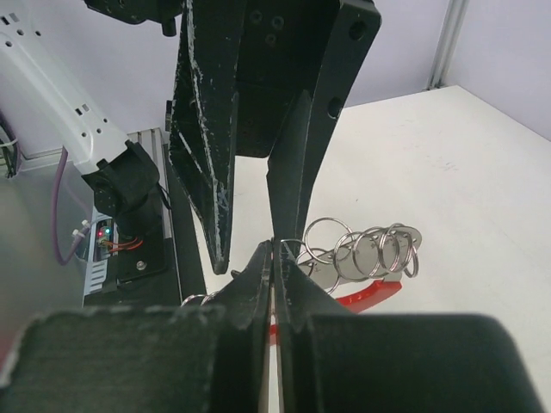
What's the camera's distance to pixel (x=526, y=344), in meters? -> Somewhere near 0.383 m.
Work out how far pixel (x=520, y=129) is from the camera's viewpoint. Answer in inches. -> 27.4 in, roughly.
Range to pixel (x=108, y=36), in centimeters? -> About 62.6 cm from the camera.
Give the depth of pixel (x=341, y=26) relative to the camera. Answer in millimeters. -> Around 136 mm.
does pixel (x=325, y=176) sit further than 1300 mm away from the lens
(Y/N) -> N
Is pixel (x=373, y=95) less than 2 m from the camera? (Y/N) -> Y
